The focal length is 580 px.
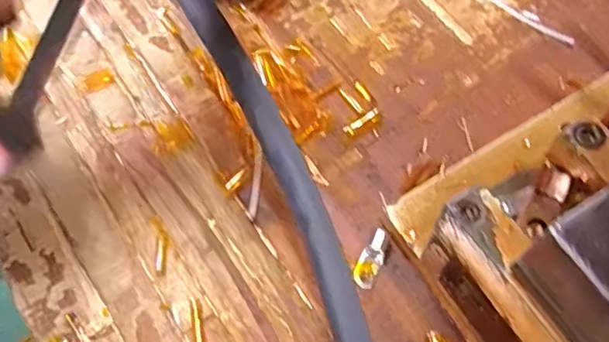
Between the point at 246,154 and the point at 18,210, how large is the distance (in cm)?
13.4

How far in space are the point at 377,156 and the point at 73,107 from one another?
0.633 feet

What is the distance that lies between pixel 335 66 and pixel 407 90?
0.163ft

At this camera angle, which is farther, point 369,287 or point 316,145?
point 316,145

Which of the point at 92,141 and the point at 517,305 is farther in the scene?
the point at 92,141

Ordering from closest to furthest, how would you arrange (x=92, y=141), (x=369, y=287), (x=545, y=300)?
(x=545, y=300) < (x=369, y=287) < (x=92, y=141)

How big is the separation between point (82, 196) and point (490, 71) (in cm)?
26.7

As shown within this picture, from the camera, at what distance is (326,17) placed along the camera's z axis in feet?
1.31

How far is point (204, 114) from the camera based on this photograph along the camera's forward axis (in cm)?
35.9

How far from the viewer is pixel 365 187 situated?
339 mm

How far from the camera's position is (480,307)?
0.29m

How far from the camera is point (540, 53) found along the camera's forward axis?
381mm

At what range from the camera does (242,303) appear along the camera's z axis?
0.31m

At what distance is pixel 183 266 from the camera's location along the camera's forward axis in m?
0.32

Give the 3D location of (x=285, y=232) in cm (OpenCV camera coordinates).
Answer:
(-1.1, 3.5, 32.7)

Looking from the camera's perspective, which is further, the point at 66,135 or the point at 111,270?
the point at 66,135

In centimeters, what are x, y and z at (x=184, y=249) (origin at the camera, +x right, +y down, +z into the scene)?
(-6.7, 4.4, 32.1)

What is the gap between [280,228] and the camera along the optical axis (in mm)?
328

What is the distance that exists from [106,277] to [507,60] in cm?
28.3

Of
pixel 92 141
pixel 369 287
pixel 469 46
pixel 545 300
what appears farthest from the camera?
pixel 469 46

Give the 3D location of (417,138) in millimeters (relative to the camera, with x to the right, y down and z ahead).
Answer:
(69, -20, 353)

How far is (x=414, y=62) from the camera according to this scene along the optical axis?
38.0 centimetres

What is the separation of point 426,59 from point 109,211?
222 mm
